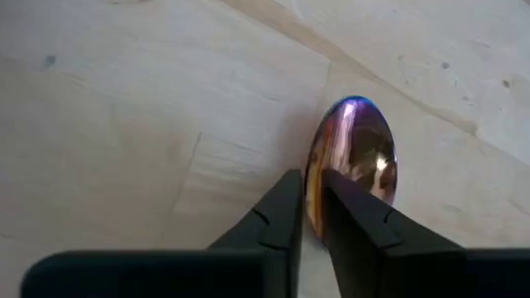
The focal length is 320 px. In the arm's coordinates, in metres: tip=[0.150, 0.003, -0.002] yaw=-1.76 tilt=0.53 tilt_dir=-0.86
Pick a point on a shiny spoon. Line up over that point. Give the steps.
Shiny spoon: at (354, 148)
Spot straight below the gripper: (292, 175)
Gap right in the image ≈ 0.019 m
Gap up in the image ≈ 0.010 m
Image right, in the arm's axes = (cos(yaw), sin(yaw)) = (cos(-1.76), sin(-1.76)) = (-0.188, -0.982)
Image up, in the arm's axes = (-sin(yaw), cos(yaw)) = (0.982, -0.188)
Move = gap right * image right + gap up * image up = 0.019 * (-0.188, -0.982) + 0.010 * (0.982, -0.188) = (0.006, -0.021) m
Goal = tip + move = (0.150, 0.003) + (0.006, -0.021) = (0.156, -0.018) m
Distance to move = sqrt(0.006^2 + (-0.021)^2) = 0.022 m
Lined up to begin with (within 0.02 m)? 0.022 >= 0.02, so no
